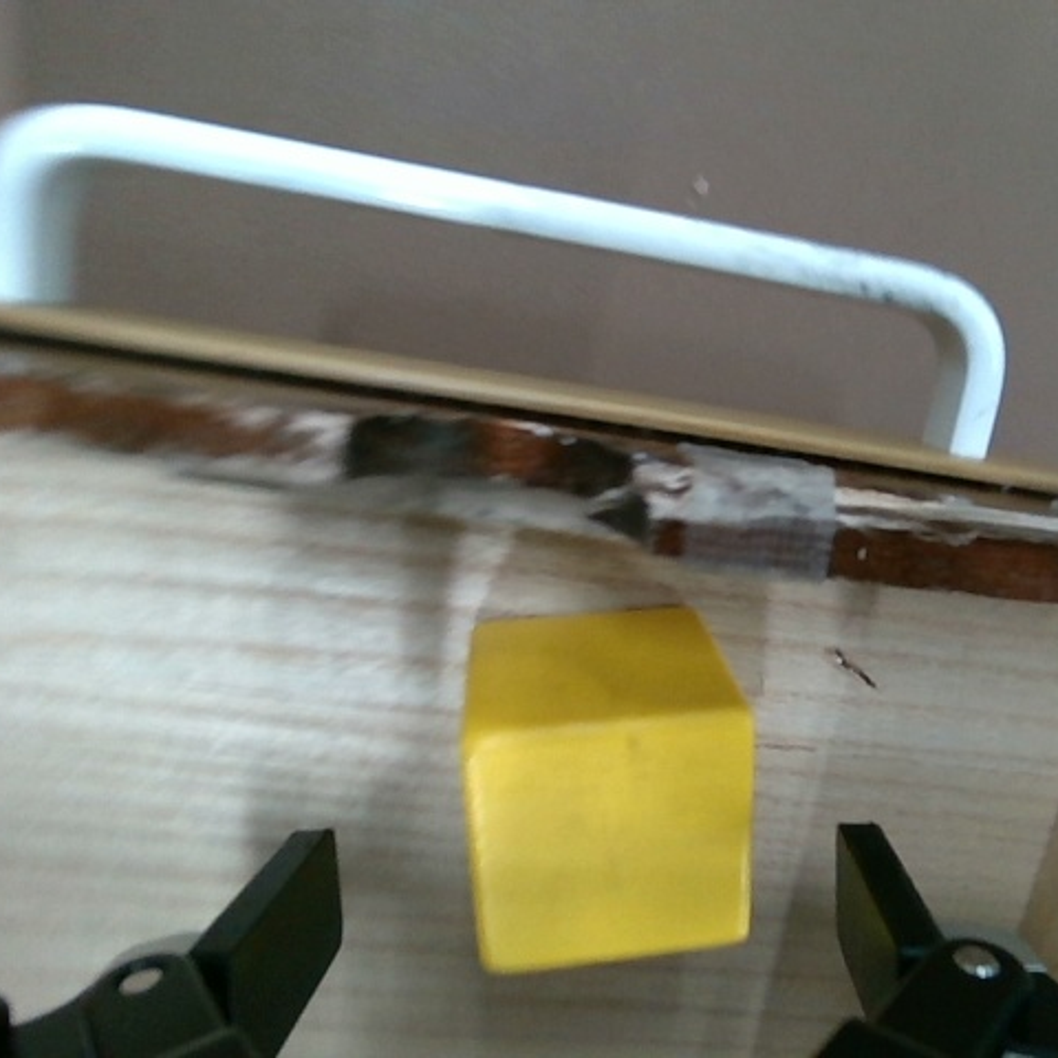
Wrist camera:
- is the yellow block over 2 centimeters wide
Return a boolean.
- True
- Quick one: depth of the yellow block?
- 13.2 centimeters
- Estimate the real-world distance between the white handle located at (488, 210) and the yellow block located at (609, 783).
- 9.0 centimeters
